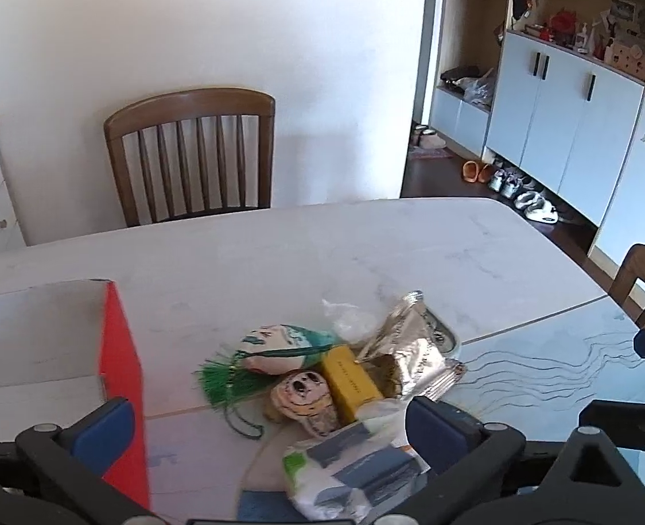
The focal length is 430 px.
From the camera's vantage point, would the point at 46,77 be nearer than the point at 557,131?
Yes

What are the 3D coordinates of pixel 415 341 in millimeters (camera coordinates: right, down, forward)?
(82, 67, 364)

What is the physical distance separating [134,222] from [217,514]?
1.00 metres

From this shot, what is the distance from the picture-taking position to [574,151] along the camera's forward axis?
6.477 feet

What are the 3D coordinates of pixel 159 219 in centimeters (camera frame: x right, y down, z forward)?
(-46.4, -12.8, 116.8)

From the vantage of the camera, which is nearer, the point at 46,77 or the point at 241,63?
the point at 46,77

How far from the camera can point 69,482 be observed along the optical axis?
62mm

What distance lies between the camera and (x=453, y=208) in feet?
2.19

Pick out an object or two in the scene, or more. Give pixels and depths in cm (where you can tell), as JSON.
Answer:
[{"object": "green tassel", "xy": [230, 381]}, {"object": "red cardboard box", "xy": [121, 352]}, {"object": "yellow box", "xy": [350, 381], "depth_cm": 34.3}, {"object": "wooden chair", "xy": [190, 157], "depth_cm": 112.8}]

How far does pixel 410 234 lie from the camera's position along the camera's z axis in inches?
23.23

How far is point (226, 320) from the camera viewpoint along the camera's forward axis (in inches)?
16.91

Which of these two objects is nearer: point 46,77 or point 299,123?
point 46,77

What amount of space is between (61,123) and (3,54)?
268mm

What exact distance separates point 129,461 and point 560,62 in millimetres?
2506

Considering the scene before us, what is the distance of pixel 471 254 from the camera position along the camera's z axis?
56.9 centimetres

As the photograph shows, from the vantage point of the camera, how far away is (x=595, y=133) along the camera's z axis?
1810 mm

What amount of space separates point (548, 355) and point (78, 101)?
1.16 metres

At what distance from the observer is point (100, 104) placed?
98.6cm
